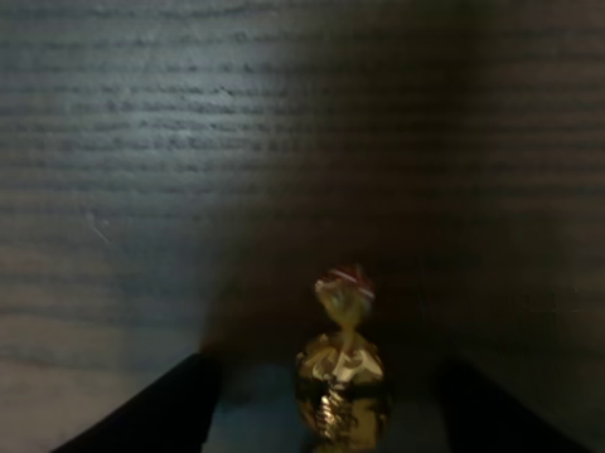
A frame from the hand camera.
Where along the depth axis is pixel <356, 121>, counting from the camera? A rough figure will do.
8 cm

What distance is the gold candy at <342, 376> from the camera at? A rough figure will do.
8 cm

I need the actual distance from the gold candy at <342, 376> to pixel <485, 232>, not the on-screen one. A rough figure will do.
4 cm

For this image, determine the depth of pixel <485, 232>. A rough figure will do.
9 cm

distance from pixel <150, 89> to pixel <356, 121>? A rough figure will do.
4 cm

